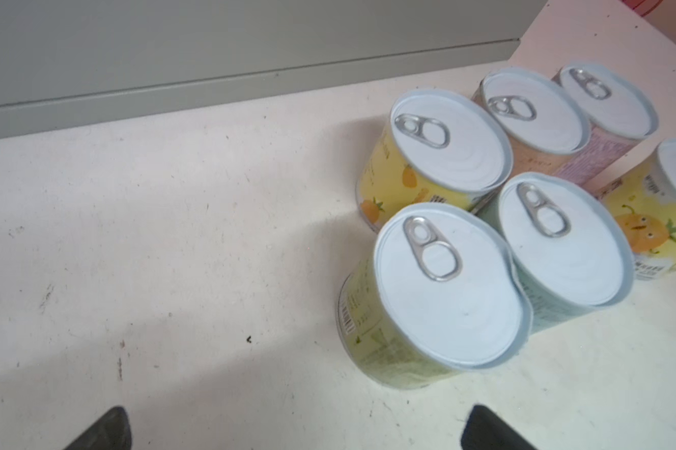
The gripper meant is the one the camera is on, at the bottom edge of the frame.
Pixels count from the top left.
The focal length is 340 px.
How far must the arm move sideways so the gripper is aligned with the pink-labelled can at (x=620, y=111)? right: 24 centimeters
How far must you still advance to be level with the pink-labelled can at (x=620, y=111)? around 19 centimeters
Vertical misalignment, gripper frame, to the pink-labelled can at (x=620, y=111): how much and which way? up: 5 centimeters
